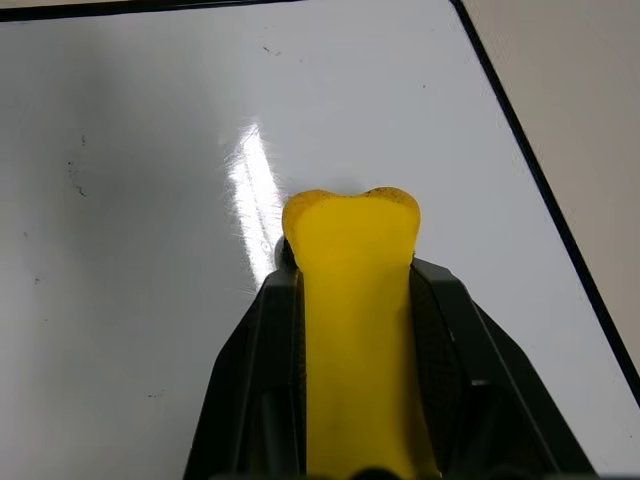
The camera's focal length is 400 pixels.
Query: Is it the case that the eraser at (x=355, y=300) is closer to the camera than the spot at (x=545, y=282)? Return a boolean.
Result: True
Query: Could you estimate how far the spot at (x=391, y=306) is from the camera? Give it in centimeters. Number only.
Result: 9.0
Query: The spot at (x=495, y=97) vs the spot at (x=168, y=239), which is nearer the lens?
Result: spot at (x=168, y=239)
Query: Is the spot at (x=335, y=404) at less than 6.2cm from the camera? Return a boolean.
Result: False
Query: I want to know how far the spot at (x=63, y=226) is from the camera. Give it in centimeters. Number only.
Result: 10.1
Query: the depth at the spot at (x=86, y=99)? Give it in centimeters. Number only.
Result: 11.2
